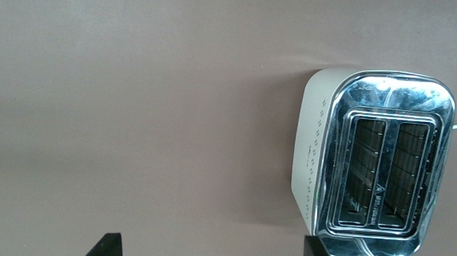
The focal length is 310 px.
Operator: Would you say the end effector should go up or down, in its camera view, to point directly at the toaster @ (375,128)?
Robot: up
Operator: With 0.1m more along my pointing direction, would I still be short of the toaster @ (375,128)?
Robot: yep
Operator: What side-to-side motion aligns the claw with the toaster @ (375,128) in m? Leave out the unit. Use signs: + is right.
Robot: 0.186
